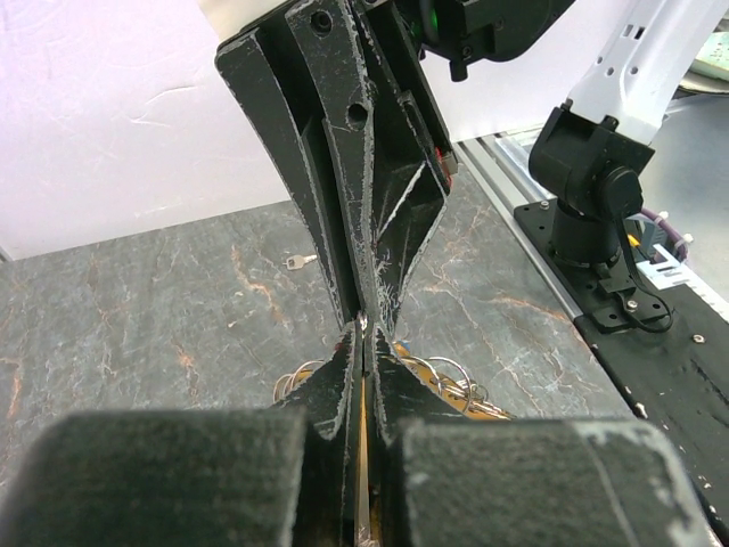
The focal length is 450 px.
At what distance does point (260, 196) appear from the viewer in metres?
0.687

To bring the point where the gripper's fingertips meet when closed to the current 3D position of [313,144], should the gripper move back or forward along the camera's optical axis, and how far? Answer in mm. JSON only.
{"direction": "forward", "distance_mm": 23}

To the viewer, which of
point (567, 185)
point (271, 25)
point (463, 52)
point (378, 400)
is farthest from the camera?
point (567, 185)

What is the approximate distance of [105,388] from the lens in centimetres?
42.9

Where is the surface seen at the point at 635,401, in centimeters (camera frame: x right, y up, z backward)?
(20.1, -9.6, -33.6)

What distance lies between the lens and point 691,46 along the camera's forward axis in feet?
1.050

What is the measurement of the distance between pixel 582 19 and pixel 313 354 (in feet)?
1.929

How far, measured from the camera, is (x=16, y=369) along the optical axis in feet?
1.534

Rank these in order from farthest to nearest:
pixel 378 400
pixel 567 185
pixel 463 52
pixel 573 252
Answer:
pixel 573 252 > pixel 567 185 > pixel 463 52 > pixel 378 400

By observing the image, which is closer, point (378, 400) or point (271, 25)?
point (378, 400)

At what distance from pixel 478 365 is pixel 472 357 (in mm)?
10

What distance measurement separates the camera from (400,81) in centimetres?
18.1

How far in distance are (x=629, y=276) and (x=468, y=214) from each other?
197 mm

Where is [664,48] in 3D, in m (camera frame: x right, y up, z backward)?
(0.211, 0.163, -0.318)

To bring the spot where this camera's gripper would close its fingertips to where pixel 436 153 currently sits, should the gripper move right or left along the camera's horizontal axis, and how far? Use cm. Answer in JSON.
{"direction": "right", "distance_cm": 3.1}

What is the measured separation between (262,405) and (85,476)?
37.7 centimetres

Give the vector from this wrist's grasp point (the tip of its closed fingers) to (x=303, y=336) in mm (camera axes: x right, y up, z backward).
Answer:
(-65, -42, -290)

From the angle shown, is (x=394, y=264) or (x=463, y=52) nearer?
(x=394, y=264)

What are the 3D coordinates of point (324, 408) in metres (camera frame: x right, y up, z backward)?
(-0.008, -0.024, -0.080)

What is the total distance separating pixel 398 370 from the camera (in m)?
0.102

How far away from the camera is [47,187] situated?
0.628m

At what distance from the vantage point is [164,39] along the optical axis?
1.773ft

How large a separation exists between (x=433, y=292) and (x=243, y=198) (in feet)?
1.213

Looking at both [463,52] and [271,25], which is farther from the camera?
[463,52]

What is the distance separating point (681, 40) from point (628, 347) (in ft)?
0.770

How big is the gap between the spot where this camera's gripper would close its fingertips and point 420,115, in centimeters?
9.9

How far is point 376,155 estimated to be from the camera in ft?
0.588
